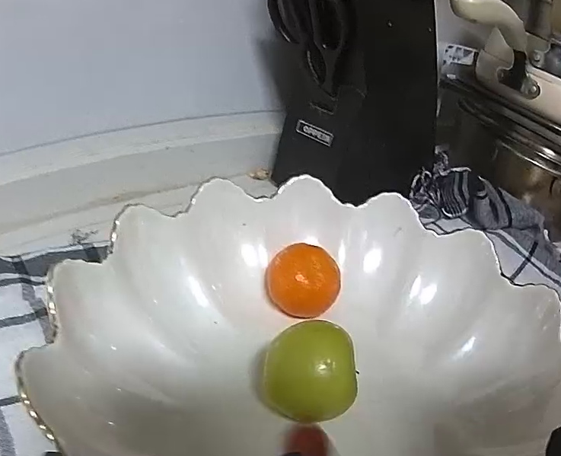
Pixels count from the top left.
Question: How far does the spot at pixel (347, 248) lie from the point of view of this shot?
(A) 31.3 centimetres
(B) 66.0 centimetres
(C) 14.9 centimetres
Answer: (A) 31.3 centimetres

Question: how far the spot at pixel (347, 248) from the spot at pixel (216, 205)
(A) 6.2 centimetres
(B) 13.4 centimetres
(C) 9.1 centimetres
Answer: (C) 9.1 centimetres

Question: What's the depth to the spot at pixel (382, 158)?
(A) 72.3 centimetres
(B) 43.3 centimetres
Answer: (B) 43.3 centimetres

Question: Tell me how far it is between the spot at pixel (458, 113) and the spot at pixel (391, 6).
(A) 22.3 centimetres
(B) 38.4 centimetres
Answer: (A) 22.3 centimetres

Question: Tell which is farther away: the spot at pixel (498, 375) or the spot at pixel (458, 113).
(A) the spot at pixel (498, 375)
(B) the spot at pixel (458, 113)
Answer: (B) the spot at pixel (458, 113)

Question: Please give distance of the spot at pixel (224, 103) from the spot at pixel (382, 158).
(A) 10.9 centimetres
(B) 15.8 centimetres
Answer: (B) 15.8 centimetres

Question: Along the viewing direction, how far away is the spot at pixel (216, 205)?
(A) 47.0 centimetres
(B) 76.2 centimetres
(C) 17.8 centimetres
(D) 29.0 centimetres
Answer: (D) 29.0 centimetres

